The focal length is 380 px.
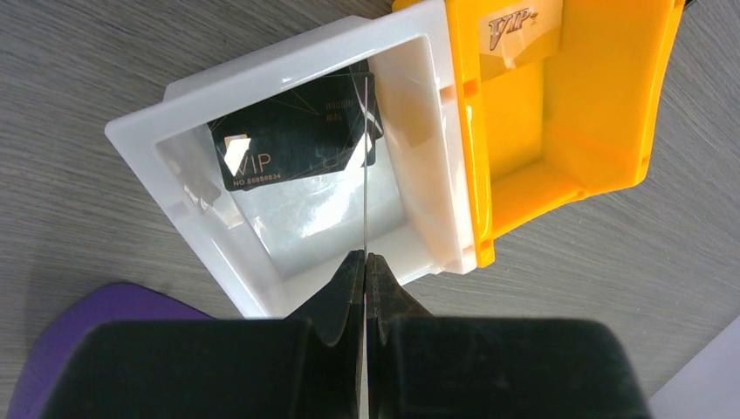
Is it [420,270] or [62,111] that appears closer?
[62,111]

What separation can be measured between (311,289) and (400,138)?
0.393 ft

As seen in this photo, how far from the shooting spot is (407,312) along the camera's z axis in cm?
8.3

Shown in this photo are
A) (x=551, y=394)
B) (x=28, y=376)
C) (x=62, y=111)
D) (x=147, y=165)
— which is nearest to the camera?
(x=551, y=394)

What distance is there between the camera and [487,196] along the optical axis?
0.184m

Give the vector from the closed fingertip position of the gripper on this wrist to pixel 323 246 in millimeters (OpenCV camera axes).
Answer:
(-30, 7, 115)

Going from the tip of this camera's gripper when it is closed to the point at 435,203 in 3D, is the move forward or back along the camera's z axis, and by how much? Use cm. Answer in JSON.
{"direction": "forward", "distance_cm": 5.1}

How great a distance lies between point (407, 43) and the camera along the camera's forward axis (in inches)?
5.81

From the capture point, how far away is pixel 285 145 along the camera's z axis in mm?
198

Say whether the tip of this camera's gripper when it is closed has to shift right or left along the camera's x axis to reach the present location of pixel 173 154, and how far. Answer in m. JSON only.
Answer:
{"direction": "left", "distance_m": 0.065}

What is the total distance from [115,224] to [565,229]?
0.363m

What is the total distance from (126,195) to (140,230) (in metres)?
0.024

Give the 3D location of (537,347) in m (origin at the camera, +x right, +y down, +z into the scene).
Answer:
(0.015, 0.012, 0.032)

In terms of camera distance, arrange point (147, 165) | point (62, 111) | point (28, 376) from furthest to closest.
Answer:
point (28, 376) > point (62, 111) > point (147, 165)

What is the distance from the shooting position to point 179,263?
0.764 feet

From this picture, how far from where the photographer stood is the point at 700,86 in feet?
1.073

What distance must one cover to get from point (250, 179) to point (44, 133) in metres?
0.094

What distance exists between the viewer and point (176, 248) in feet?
0.745

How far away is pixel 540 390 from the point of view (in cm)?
3.0

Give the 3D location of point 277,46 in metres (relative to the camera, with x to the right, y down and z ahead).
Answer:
(-0.045, -0.079, 0.181)

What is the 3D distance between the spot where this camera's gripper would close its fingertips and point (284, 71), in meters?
0.073

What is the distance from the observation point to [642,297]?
509 mm

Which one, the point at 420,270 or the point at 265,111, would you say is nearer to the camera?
the point at 265,111

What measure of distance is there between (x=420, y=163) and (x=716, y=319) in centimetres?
79.9

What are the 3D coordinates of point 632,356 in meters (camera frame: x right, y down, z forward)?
(0.432, 0.240, 0.614)

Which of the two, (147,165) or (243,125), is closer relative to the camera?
(147,165)

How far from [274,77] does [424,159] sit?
8.9cm
